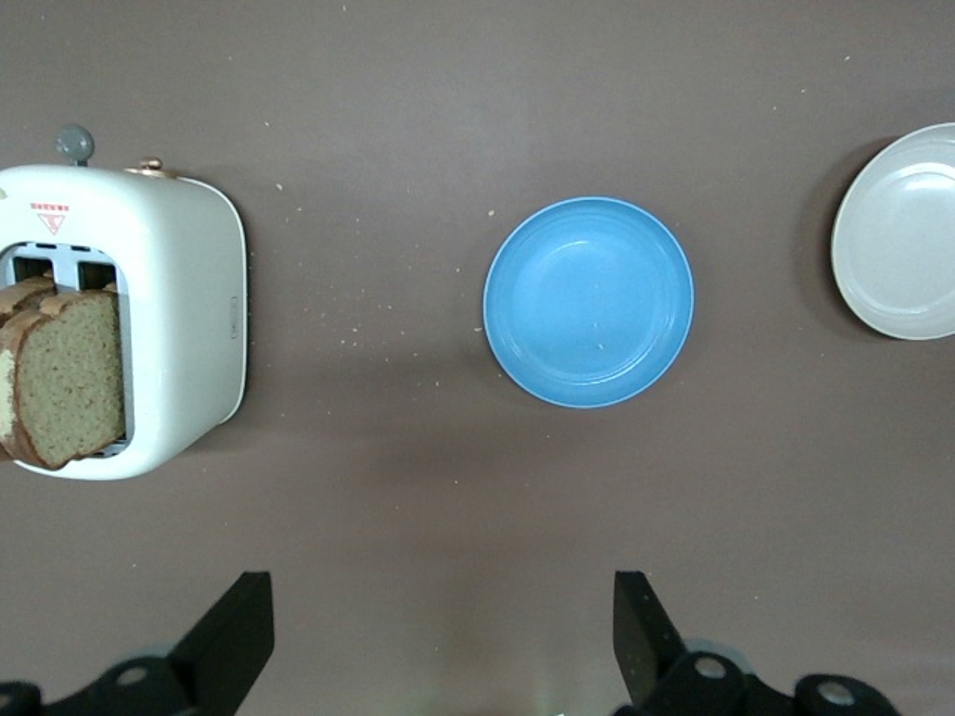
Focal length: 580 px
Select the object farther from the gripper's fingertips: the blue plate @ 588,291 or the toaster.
the blue plate
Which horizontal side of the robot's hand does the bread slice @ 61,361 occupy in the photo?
left
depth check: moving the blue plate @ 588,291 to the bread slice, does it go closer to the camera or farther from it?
closer
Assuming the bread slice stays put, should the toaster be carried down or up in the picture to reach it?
down
